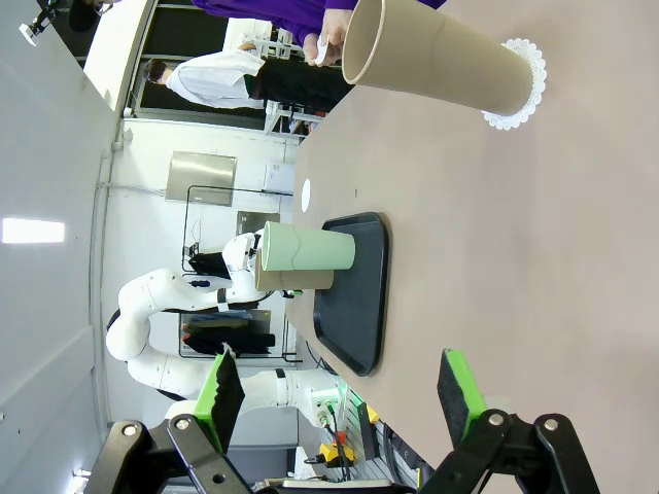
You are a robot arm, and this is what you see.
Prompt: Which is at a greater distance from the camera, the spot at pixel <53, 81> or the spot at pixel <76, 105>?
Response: the spot at pixel <76, 105>

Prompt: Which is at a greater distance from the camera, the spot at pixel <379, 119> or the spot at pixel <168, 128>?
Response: the spot at pixel <168, 128>

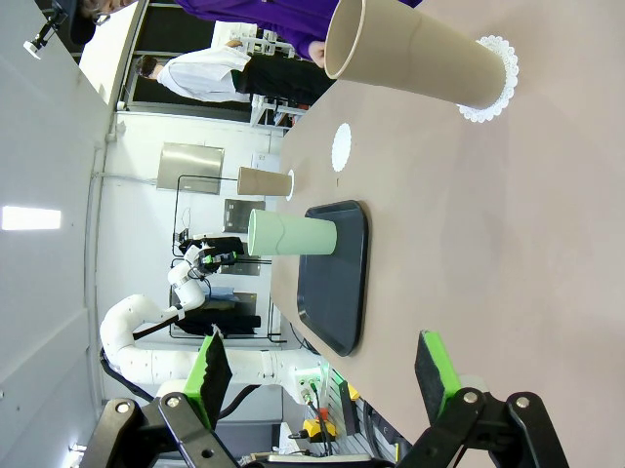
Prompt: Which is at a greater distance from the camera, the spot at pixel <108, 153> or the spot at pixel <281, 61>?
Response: the spot at pixel <108, 153>

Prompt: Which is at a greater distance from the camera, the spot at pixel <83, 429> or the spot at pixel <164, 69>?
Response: the spot at pixel <83, 429>

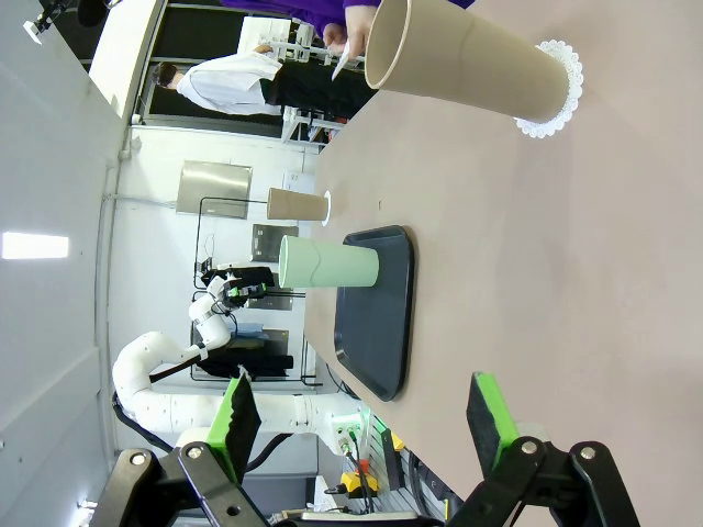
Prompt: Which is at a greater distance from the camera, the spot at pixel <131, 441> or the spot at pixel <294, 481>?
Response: the spot at pixel <294, 481>

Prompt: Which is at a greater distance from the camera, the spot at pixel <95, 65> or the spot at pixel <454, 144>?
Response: the spot at pixel <95, 65>

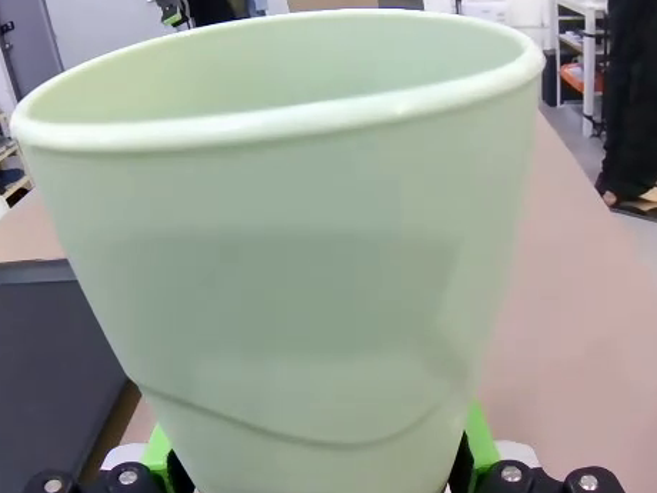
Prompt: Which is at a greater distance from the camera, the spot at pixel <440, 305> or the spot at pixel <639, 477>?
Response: the spot at pixel <639, 477>

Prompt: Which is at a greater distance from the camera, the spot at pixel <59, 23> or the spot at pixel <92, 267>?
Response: the spot at pixel <59, 23>

